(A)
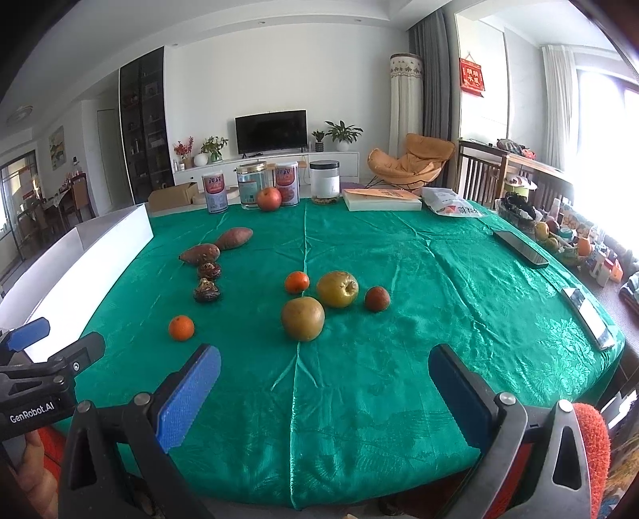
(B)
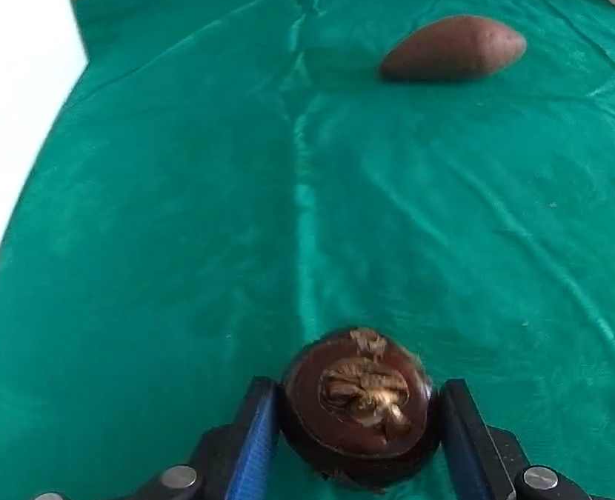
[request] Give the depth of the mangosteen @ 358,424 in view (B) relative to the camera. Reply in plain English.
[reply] About 3.9 in from the camera.
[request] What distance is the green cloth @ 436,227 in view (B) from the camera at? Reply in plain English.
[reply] Somewhere near 6.7 in.
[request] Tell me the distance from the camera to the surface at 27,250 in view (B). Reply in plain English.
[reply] Depth: 7.0 in.
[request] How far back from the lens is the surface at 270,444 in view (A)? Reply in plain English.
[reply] The camera is 6.7 in from the surface at 270,444 in view (A).
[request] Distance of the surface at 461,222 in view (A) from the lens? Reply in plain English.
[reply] The camera is 22.2 in from the surface at 461,222 in view (A).
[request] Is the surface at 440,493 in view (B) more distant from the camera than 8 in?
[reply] No
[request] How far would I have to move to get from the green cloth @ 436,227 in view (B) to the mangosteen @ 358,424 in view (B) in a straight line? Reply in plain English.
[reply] Roughly 3.7 in.
